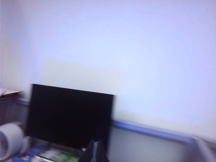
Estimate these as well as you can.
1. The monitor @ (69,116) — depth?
It's roughly 83.0 centimetres from the lens.
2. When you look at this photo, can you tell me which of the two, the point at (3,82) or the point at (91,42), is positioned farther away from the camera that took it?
The point at (3,82).
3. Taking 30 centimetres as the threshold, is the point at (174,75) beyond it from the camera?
yes
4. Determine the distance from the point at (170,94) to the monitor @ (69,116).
That's roughly 54.2 centimetres.
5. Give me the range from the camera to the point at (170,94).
It's about 78.2 centimetres away.
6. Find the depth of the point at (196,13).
The depth is 73.2 centimetres.
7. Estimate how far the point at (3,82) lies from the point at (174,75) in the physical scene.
Just about 111.6 centimetres.
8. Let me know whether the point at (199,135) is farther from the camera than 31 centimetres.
yes
